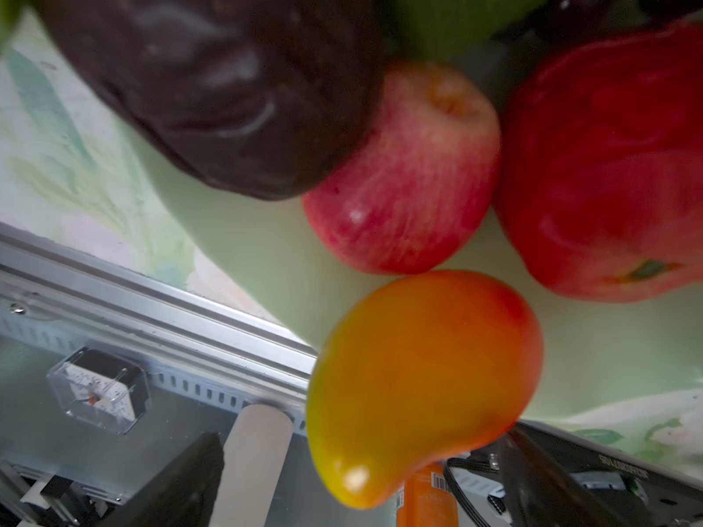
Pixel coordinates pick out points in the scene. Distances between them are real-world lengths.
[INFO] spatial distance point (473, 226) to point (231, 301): 16.3 cm
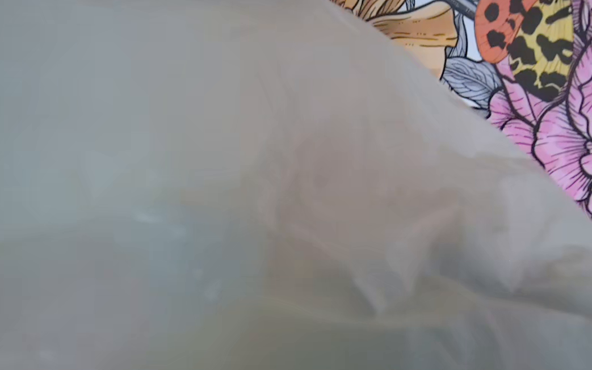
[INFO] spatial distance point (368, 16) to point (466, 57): 10.7 cm
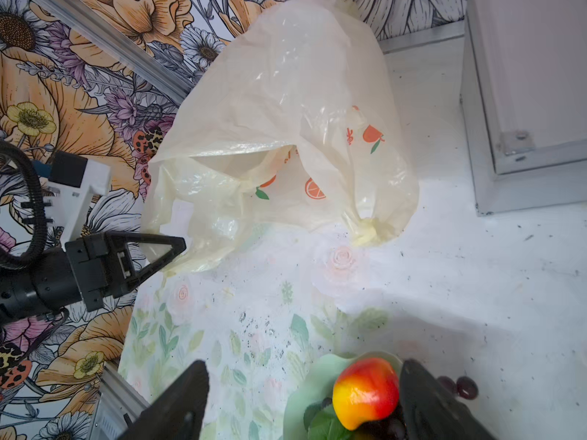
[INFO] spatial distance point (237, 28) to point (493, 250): 56.4 cm
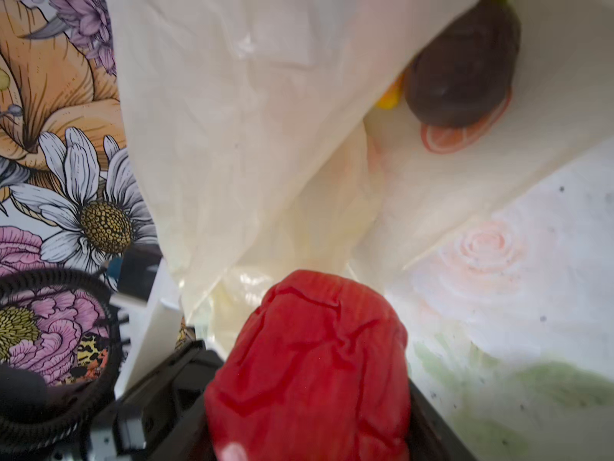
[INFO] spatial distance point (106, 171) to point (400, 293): 56.3 cm
